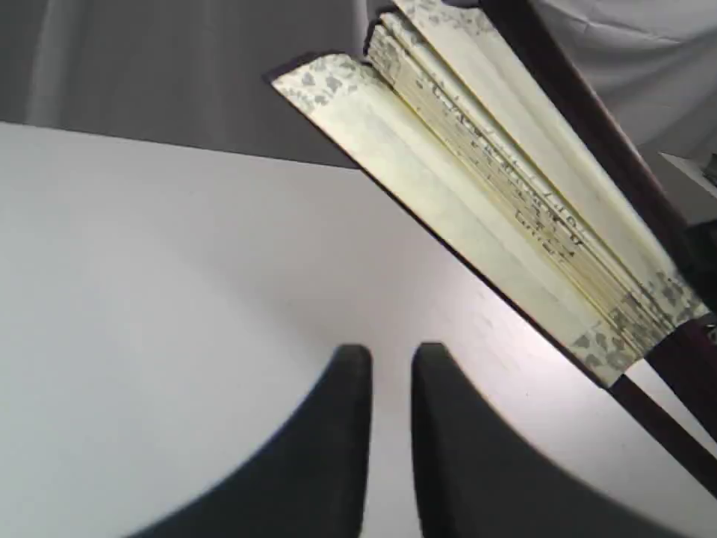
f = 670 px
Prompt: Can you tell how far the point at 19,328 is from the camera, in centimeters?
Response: 33.1cm

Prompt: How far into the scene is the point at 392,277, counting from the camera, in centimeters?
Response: 52.4cm

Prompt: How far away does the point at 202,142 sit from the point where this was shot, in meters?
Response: 1.266m

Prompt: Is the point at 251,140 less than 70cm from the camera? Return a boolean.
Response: false

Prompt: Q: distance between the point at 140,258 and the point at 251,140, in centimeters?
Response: 95.0cm

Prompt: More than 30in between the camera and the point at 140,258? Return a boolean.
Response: false

